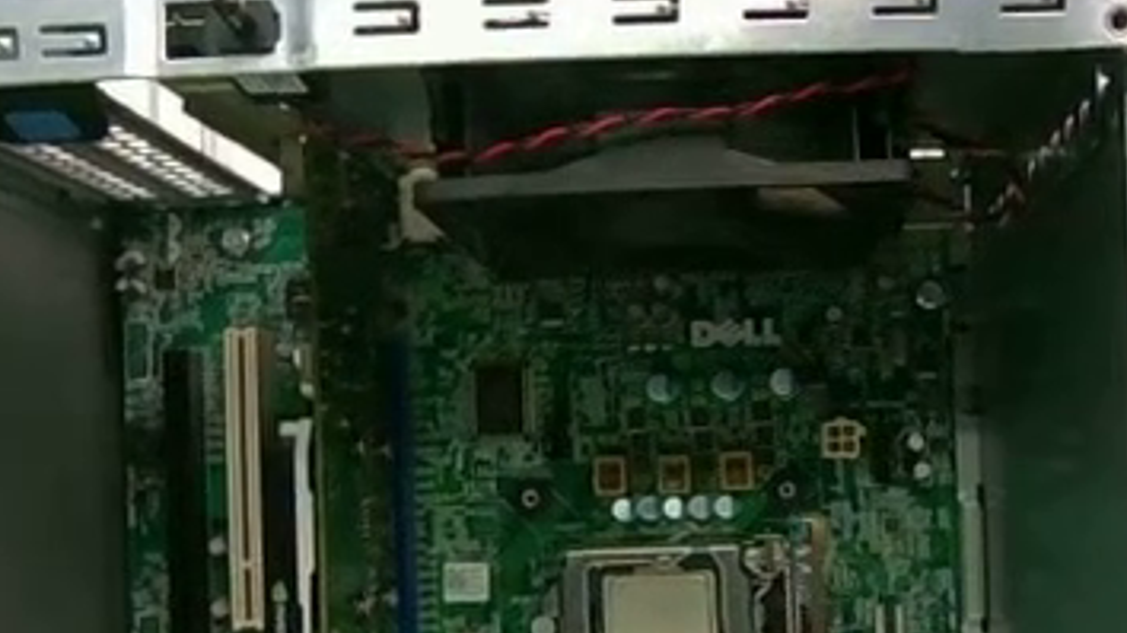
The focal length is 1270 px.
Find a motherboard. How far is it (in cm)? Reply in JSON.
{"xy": [504, 561], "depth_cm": 36.8}
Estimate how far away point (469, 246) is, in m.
0.272
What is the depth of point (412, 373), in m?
0.369
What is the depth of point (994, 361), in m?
0.352
